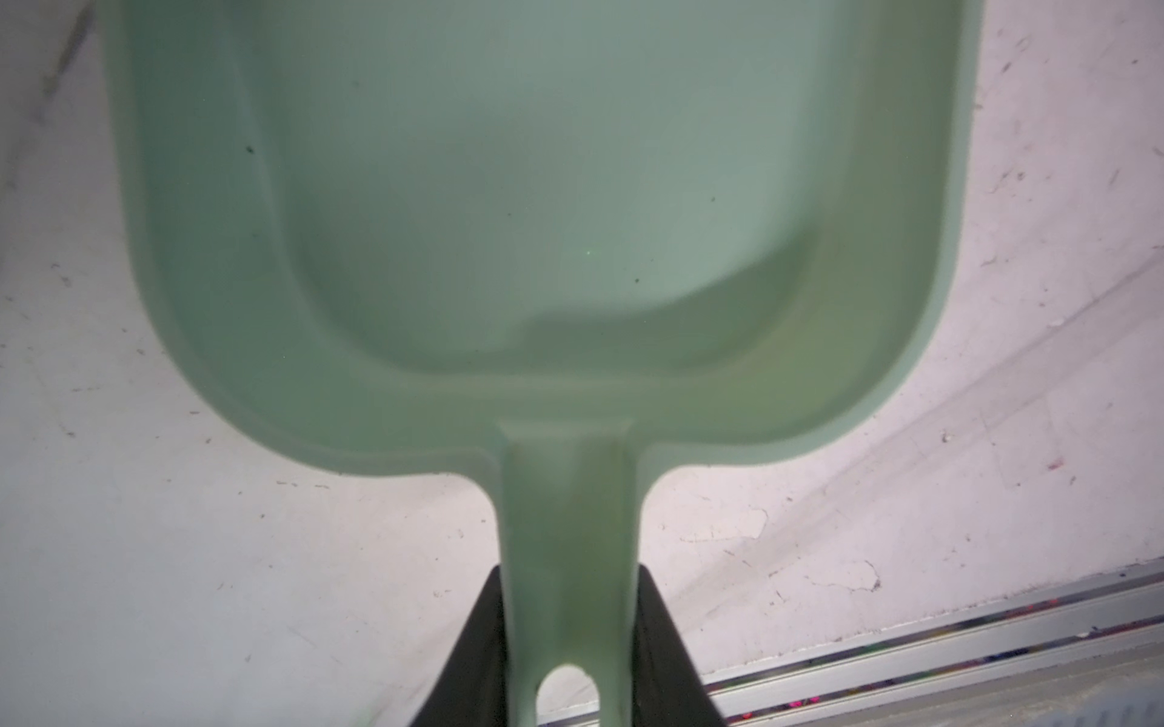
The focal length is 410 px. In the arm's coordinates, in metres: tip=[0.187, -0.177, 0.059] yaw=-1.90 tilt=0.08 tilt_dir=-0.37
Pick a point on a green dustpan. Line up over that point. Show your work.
Green dustpan: at (541, 220)
Spot straight below the gripper: (568, 594)
Offset right in the picture ≈ -0.005 m
Offset up in the picture ≈ 0.074 m
Picture right, in the arm's axes = (cos(yaw), sin(yaw)) = (cos(-1.90), sin(-1.90)) = (-0.323, -0.946)
Picture up, in the arm's axes = (-sin(yaw), cos(yaw)) = (0.946, -0.323)
Move = offset right × picture right + offset up × picture up = -0.005 × (-0.323, -0.946) + 0.074 × (0.946, -0.323) = (0.072, -0.019) m
Target = tip + move = (0.187, -0.177) + (0.072, -0.019) = (0.259, -0.196) m
Distance to move = √(0.072² + (-0.019)²) = 0.074 m
Lined up before the move (within 0.02 m)? 0.074 ≥ 0.02, so no
